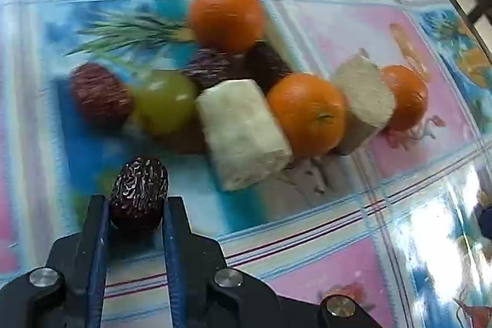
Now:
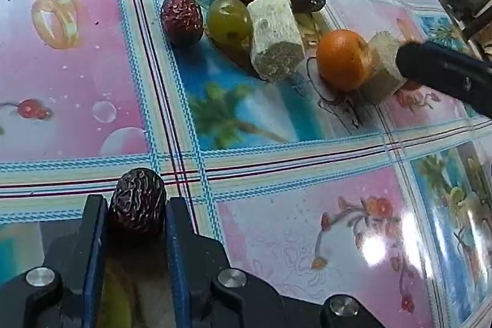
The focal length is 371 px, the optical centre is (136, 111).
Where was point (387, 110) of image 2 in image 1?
[370, 158]
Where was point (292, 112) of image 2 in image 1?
[223, 193]
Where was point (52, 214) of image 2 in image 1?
out of view
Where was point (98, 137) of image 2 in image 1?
out of view
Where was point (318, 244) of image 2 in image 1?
out of view
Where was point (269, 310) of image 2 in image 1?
on the gripper
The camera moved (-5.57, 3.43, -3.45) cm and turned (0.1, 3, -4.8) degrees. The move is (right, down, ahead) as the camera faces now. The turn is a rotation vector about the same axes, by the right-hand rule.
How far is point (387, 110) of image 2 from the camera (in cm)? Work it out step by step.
Same point in image 1: (370, 158)
Lens distortion: too large to triangulate
Estimated depth ≈ 20.3 cm
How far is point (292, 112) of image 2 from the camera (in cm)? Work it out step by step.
Same point in image 1: (223, 193)
Lens distortion: too large to triangulate
Estimated depth ≈ 17.7 cm
